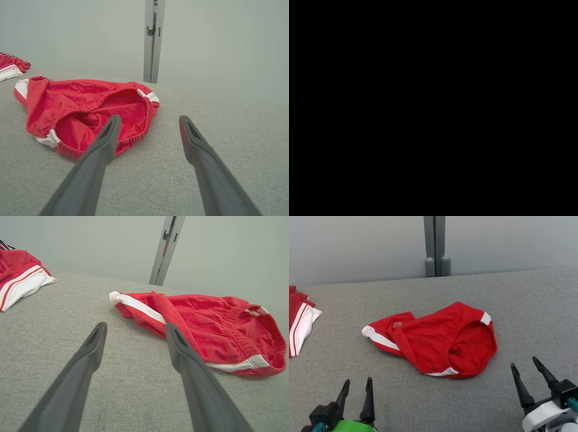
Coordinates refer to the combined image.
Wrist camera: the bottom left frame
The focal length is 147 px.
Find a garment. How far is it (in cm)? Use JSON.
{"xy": [204, 326], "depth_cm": 24.4}
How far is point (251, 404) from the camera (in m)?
0.190
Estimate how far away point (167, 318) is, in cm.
22.7
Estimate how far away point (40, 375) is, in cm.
17.0
